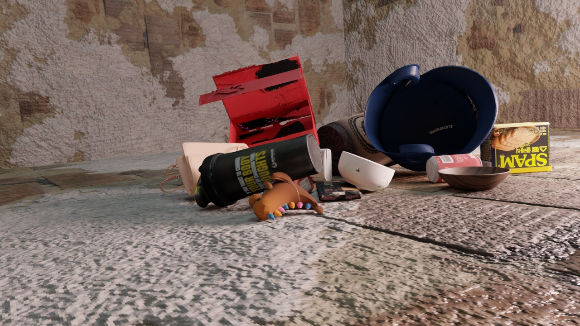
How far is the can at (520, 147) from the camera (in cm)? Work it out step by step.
Edge pixels: (480, 147), (549, 147)
Actual size parallel to the image plane ≈ 15.3 cm
Apparent size = 549 - 480 = 69 px
Focal length ≈ 420 px
Depth = focal length * actual size / apparent size = 420 * 15.3 / 69 = 93.1 cm
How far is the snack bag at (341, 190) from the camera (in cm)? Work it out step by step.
Edge pixels: (317, 191), (359, 190)
Actual size parallel to the image plane ≈ 8.0 cm
Apparent size = sqrt((359 - 317)^2 + (191 - 190)^2) = 42 px
Depth = focal length * actual size / apparent size = 420 * 8.0 / 42 = 80.0 cm
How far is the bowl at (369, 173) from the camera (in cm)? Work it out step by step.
Edge pixels: (338, 163), (390, 183)
Actual size parallel to the image plane ≈ 10.4 cm
Apparent size = sqrt((390 - 338)^2 + (183 - 163)^2) = 56 px
Depth = focal length * actual size / apparent size = 420 * 10.4 / 56 = 78.0 cm
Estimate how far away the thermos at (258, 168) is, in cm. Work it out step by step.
Edge pixels: (195, 189), (322, 162)
Actual size parallel to the image plane ≈ 22.2 cm
Apparent size = sqrt((322 - 195)^2 + (189 - 162)^2) = 130 px
Depth = focal length * actual size / apparent size = 420 * 22.2 / 130 = 71.7 cm
